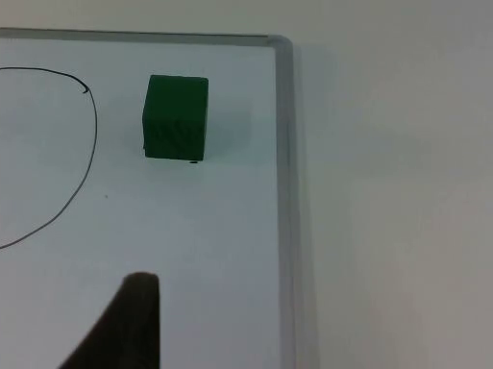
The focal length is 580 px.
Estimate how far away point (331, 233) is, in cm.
43.7
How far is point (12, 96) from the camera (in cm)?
54.3
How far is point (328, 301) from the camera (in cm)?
40.2
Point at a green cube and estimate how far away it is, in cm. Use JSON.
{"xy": [176, 100], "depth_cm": 46.1}
